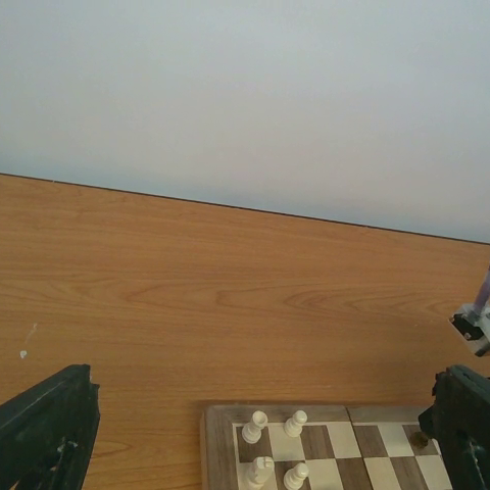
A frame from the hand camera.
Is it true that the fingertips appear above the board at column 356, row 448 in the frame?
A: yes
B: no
A

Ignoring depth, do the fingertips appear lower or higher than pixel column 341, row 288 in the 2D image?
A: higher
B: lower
B

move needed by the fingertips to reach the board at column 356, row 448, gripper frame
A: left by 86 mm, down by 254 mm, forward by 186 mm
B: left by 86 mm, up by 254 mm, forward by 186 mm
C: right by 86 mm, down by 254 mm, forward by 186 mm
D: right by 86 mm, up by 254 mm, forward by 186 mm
C

